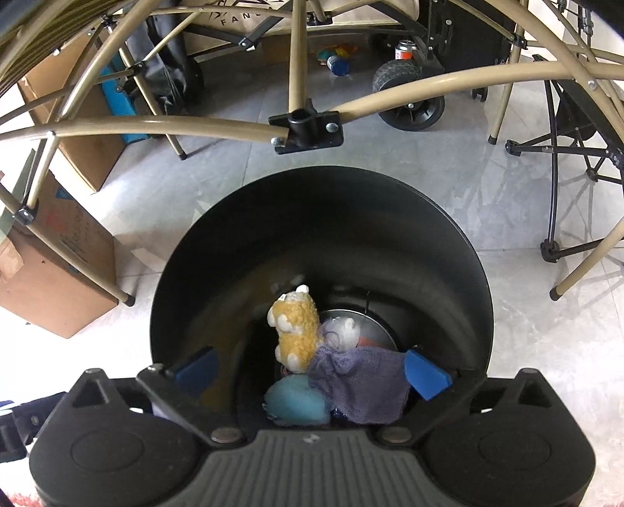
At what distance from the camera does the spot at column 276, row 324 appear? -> 13.5 in
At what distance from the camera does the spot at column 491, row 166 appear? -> 21.2 in
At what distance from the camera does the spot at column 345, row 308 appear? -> 15.6 in
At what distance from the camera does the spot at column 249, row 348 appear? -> 13.0 in
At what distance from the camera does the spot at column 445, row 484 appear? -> 1.5 in
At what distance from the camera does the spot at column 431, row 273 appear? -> 8.8 in
